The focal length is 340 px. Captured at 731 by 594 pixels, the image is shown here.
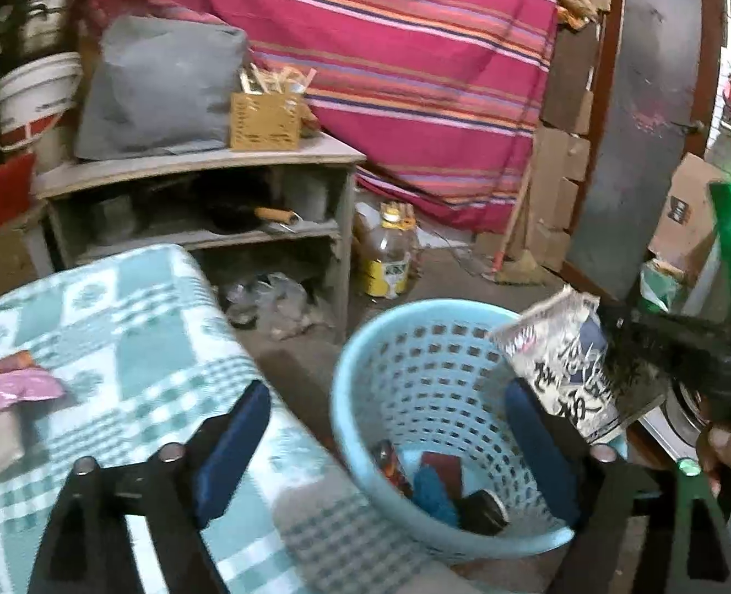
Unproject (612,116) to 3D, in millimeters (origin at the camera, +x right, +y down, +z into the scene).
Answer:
(1078, -805, 1050)

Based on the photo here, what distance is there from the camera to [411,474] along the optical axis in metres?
0.40

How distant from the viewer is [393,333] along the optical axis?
309 mm

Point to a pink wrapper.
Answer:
(5, 389)

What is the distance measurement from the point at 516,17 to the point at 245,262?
1.38 m

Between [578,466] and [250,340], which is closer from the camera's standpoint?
[578,466]

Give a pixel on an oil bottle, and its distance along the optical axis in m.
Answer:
[389, 257], 1.102 m

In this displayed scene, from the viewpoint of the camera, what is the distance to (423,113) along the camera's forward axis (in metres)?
1.05

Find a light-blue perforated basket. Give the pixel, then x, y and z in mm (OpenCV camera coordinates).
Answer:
(364, 340), at (-1, 35, 273)

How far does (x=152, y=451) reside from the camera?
0.18 m

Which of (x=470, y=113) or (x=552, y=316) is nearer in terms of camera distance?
(x=552, y=316)

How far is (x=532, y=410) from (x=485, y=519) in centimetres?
27.9

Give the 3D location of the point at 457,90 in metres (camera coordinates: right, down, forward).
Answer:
(0.323, -0.752, 1.038)

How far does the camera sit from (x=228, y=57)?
559 mm

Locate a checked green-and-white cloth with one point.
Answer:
[126, 340]

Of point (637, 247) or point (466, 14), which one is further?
point (637, 247)

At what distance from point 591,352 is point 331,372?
2.590ft

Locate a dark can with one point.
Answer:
[482, 511]

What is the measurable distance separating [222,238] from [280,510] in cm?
68.3

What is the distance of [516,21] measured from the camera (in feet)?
3.00

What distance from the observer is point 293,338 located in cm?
100.8

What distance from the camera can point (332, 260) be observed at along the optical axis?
91.8 cm
